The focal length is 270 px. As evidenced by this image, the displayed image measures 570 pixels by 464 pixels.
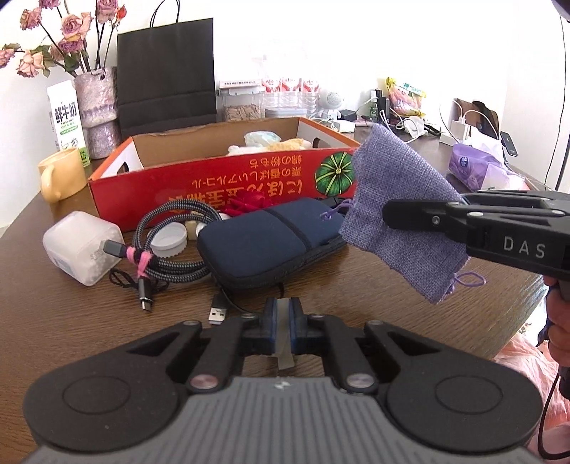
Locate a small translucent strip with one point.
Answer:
(284,352)

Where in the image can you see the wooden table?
[53, 321]

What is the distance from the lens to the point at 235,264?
176 mm

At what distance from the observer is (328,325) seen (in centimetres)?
9.5

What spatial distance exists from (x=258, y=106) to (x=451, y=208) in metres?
0.631

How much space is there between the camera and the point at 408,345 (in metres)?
0.077

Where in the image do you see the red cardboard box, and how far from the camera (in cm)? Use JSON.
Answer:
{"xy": [221, 186], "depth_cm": 27.6}

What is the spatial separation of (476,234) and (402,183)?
0.213ft

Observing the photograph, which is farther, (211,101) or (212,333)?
(211,101)

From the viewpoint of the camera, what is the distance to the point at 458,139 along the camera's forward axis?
693mm

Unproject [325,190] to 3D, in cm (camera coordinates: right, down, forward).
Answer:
(5.1, -5.8, 32.2)

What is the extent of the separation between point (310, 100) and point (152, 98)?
454mm

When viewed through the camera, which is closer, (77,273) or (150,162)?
(77,273)

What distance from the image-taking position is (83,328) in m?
0.161

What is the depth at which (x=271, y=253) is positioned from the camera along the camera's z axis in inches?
7.51

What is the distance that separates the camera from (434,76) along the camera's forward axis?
842 millimetres

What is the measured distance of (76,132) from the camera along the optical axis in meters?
0.459

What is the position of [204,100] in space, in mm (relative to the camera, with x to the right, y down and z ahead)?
(-196, -341, 577)

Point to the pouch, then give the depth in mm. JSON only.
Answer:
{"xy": [397, 172], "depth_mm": 154}

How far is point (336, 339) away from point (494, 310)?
0.663 feet
